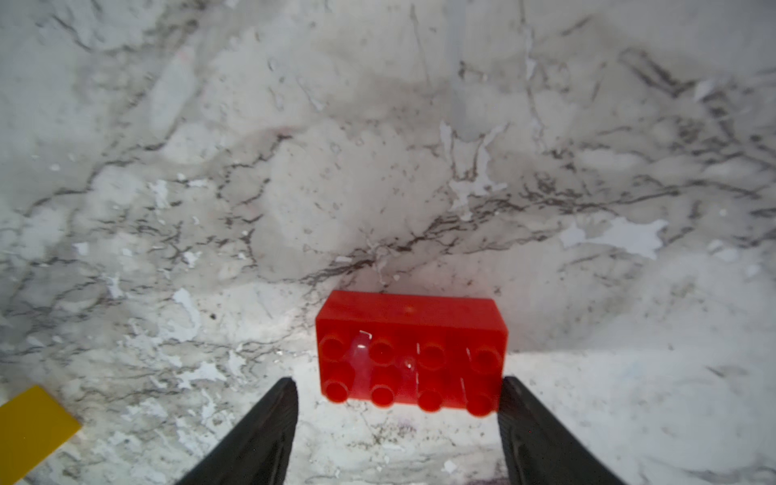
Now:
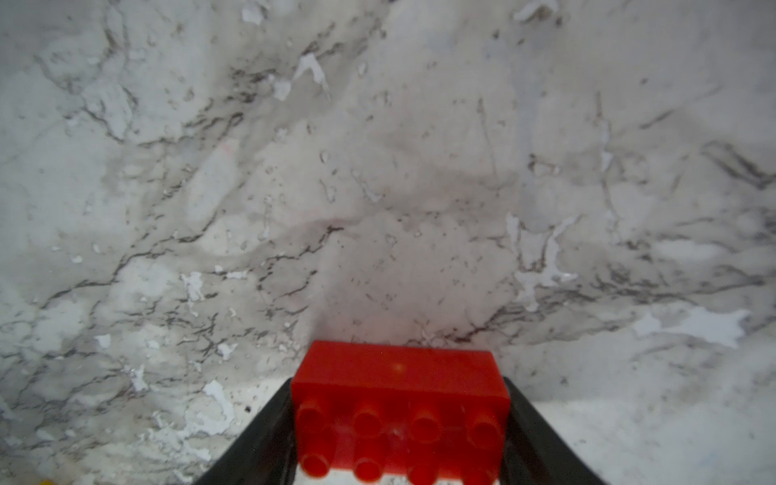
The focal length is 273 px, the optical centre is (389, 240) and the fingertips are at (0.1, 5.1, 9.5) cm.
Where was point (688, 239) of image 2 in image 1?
[608, 148]
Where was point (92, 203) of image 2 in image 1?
[65, 112]
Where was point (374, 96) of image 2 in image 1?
[315, 2]
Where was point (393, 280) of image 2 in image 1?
[339, 189]
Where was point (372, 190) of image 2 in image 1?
[316, 98]
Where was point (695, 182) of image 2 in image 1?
[614, 90]
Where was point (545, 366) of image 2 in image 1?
[480, 276]
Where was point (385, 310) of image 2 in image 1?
[333, 219]
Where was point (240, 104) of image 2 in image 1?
[194, 11]
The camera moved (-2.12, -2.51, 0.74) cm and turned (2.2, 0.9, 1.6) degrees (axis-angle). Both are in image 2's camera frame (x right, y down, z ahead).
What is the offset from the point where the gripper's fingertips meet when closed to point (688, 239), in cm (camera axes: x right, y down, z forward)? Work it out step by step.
In image 1: (608, 148)
Lens distortion: small
Corrected for the turn = (608, 148) rotated by (-2.2, -0.9, -1.6) degrees = (596, 155)
Shift in x = 596 - 688 = -92 px
Pixels from centre = 596 - 389 = 207 px
Depth = (focal length × move right - pixels from centre × move ahead) / shift = (273 × (-2.12) - 207 × 0.74) / (-92) = (-578.76 - 153.18) / (-92) = -731.94 / (-92) = 8.0 cm
Right of the camera = (x - centre x) × depth / focal length = (688 - 389) × 8.0 / 273 = 8.8 cm
Down from the camera = (y - centre y) × depth / focal length = (239 - 240) × 8.0 / 273 = 0.0 cm
From the fingertips = (right, down, depth) - fingertips = (8.8, 0.0, 8.0) - (0.1, 5.1, 9.5) = (8.7, -5.1, -1.5) cm
Between the fingers? no
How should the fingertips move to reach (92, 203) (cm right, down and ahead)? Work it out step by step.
In image 1: (65, 112)
Lens distortion: small, but non-square pixels can throw off triangulation
Estimated depth ≈ 9.2 cm
Right of the camera = (x - centre x) × depth / focal length = (92 - 389) × 9.2 / 273 = -10.0 cm
Down from the camera = (y - centre y) × depth / focal length = (203 - 240) × 9.2 / 273 = -1.2 cm
From the fingertips = (right, down, depth) - fingertips = (-10.0, -1.2, 9.2) - (0.1, 5.1, 9.5) = (-10.1, -6.3, -0.3) cm
Between the fingers? no
